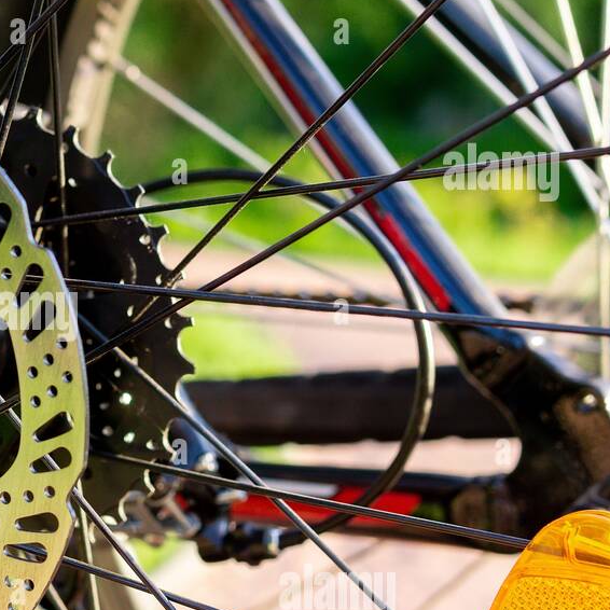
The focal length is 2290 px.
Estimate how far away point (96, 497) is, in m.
0.713
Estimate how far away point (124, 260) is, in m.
0.699
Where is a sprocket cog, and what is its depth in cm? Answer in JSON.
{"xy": [105, 308], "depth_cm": 71.2}
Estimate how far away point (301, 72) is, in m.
0.778
